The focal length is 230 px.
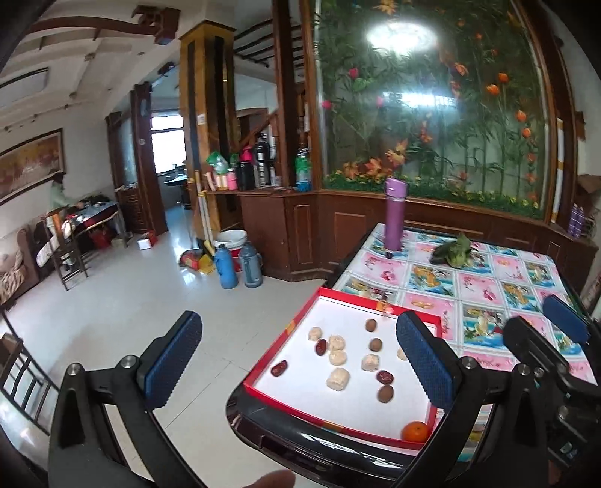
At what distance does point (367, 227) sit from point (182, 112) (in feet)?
6.66

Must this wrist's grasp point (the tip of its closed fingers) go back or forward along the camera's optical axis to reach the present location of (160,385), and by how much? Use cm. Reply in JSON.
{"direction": "back", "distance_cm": 6.7}

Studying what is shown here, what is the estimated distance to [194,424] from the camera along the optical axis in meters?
0.77

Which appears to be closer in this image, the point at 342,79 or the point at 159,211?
the point at 342,79

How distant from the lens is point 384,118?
4.104 feet

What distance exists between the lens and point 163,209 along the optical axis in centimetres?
315.7

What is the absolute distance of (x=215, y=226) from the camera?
83.97 inches

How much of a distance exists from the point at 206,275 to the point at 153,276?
63.0cm

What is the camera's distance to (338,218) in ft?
5.31

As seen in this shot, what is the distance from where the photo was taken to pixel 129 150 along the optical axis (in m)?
2.92

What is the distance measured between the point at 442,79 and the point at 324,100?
0.84 metres

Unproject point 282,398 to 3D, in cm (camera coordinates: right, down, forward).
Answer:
(-2.2, 21.1, 27.3)

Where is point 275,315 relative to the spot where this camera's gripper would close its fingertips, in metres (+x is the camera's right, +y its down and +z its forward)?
(-0.155, 0.424, 1.389)

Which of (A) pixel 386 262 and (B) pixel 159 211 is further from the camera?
(B) pixel 159 211

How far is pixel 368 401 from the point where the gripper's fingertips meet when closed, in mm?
240

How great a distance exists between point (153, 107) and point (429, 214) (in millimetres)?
5428

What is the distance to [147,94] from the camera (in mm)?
2343

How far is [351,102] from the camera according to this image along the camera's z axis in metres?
1.30

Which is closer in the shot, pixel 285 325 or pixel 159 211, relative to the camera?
pixel 285 325

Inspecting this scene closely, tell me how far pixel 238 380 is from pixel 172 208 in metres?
4.03

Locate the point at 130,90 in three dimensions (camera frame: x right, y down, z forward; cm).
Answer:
(-256.0, -241.0, 219.6)

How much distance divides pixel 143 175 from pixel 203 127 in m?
1.75

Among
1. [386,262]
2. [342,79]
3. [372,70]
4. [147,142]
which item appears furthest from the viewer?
[147,142]

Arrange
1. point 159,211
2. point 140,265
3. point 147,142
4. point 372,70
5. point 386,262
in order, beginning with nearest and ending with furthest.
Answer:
point 386,262, point 372,70, point 140,265, point 147,142, point 159,211

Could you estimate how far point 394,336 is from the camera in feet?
1.21

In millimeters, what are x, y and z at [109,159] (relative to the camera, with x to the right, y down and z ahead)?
(-3726, -1740, 3188)

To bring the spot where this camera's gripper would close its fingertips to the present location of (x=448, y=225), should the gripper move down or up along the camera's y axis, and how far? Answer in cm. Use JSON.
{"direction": "up", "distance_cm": 17.6}
